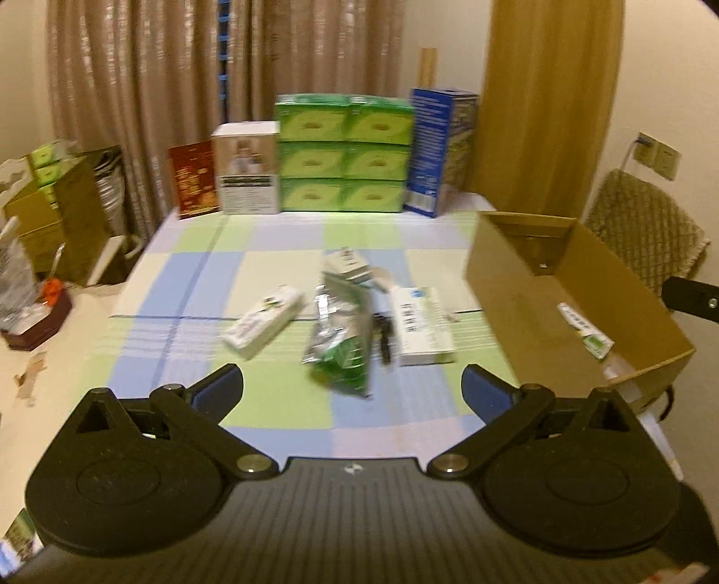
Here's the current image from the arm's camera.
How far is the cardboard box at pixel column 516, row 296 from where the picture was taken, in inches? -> Close to 15.6 in.
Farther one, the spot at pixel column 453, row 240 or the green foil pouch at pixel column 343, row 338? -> The spot at pixel column 453, row 240, by depth.
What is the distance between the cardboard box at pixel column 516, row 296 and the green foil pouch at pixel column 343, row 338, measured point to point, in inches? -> roughly 9.0 in
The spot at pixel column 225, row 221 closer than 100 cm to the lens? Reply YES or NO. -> YES
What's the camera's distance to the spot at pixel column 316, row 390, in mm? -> Its depth is about 378 mm.
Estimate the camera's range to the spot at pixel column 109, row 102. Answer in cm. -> 113.4 cm from the camera.
